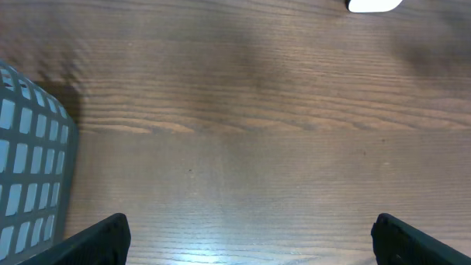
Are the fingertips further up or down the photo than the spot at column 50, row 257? up
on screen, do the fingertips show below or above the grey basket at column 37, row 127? below
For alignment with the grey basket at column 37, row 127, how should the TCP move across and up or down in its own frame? left by 21.0 cm, then down by 2.5 cm
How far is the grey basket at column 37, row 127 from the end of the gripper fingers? approx. 26.4 cm
